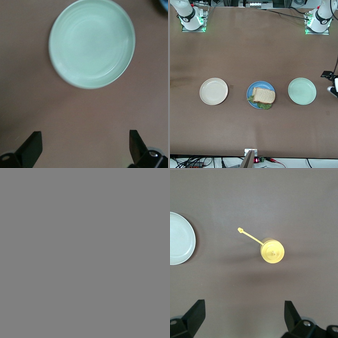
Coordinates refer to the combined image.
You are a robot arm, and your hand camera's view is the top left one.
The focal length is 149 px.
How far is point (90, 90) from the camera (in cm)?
39.7
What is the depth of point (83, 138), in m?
0.444
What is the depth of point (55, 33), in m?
0.310
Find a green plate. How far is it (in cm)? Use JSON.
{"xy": [92, 42], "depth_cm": 35.1}
